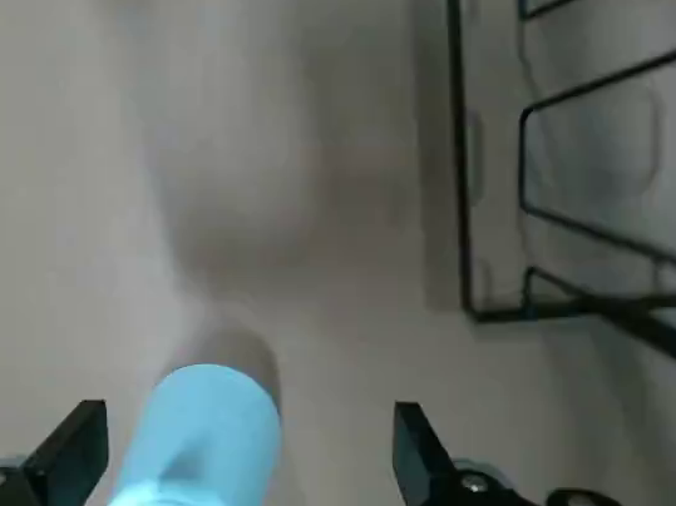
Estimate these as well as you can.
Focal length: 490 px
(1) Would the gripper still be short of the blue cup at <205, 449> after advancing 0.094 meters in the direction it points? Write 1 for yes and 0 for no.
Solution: 0
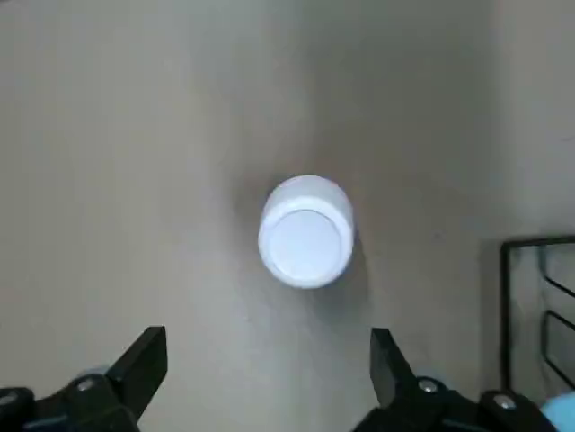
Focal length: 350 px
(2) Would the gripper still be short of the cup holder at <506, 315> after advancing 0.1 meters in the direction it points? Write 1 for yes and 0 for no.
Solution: 1
